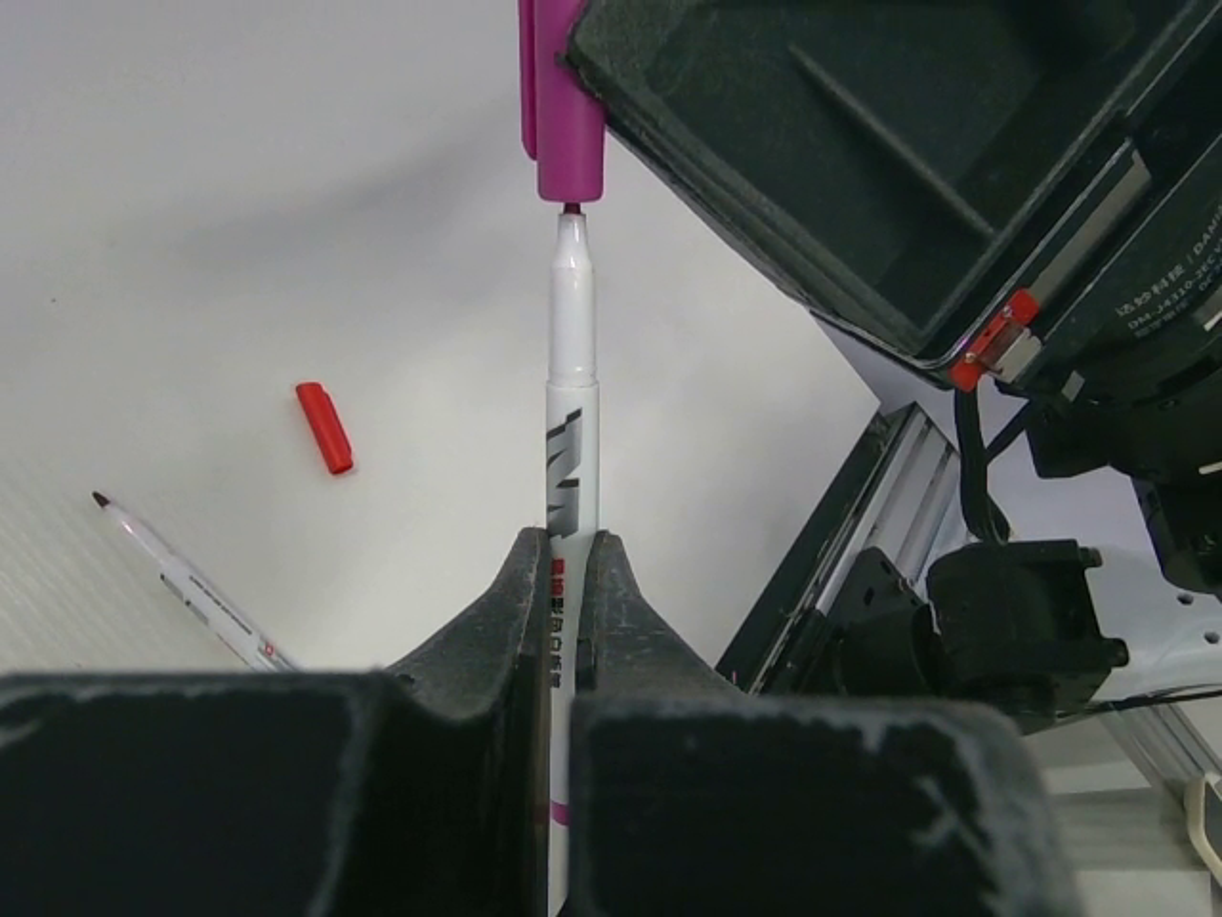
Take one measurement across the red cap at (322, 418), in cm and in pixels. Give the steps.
True span ~ 4.3 cm
Edges: (308, 383), (344, 471)
Span in the image = sqrt((344 - 308)**2 + (471 - 383)**2) = 95 px
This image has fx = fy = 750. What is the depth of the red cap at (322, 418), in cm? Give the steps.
Depth = focal length * true span / span in the image = 750 * 4.3 / 95 = 33.9 cm
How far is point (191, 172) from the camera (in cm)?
34.7
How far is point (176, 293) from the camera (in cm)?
31.9
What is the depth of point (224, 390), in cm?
31.5
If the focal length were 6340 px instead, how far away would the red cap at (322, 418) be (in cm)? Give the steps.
Depth = focal length * true span / span in the image = 6340 * 4.3 / 95 = 287.0 cm
